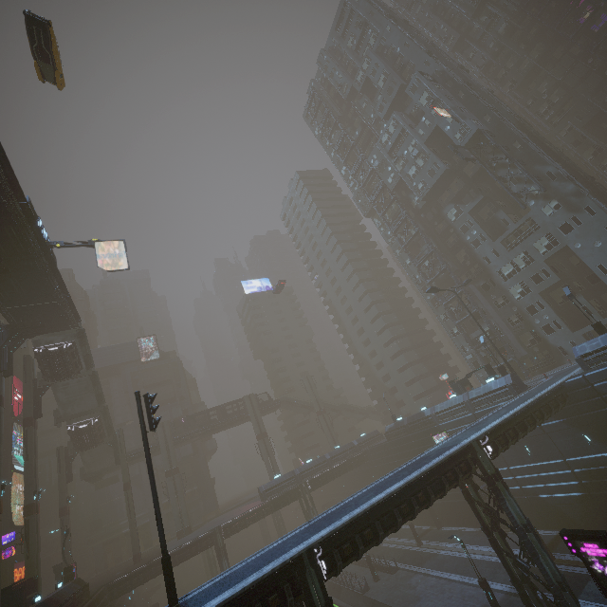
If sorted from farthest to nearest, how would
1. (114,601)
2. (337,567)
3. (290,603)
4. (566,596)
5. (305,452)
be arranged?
(305,452), (114,601), (566,596), (337,567), (290,603)

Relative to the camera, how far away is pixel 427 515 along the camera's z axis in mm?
43875

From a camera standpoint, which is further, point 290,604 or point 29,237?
point 29,237

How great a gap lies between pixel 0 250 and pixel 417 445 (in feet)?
166

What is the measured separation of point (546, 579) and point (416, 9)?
104m

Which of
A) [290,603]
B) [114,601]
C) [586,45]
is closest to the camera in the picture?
[290,603]

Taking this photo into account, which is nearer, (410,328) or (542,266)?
(542,266)

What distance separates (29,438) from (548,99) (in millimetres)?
93668

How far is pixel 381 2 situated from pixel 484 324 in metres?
67.1

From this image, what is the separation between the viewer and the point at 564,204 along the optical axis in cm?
3591

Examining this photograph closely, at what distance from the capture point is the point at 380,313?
6719 centimetres

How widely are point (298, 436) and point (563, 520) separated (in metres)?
55.8

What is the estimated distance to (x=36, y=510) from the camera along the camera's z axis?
104 ft

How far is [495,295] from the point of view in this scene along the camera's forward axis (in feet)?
145

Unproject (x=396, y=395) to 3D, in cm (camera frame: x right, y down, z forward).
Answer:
(2007, 1986, 6519)

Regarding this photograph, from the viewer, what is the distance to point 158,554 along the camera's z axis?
39.5 metres

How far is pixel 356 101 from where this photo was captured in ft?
203

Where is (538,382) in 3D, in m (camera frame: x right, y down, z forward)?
(25.43, 8.58, 32.88)

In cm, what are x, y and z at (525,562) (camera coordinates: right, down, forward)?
(1375, 1604, 1877)

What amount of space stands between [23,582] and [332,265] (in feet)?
227

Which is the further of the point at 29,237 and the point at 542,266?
the point at 542,266

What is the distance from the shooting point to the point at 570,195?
35312 mm

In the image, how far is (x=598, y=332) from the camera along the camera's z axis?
26.3 metres
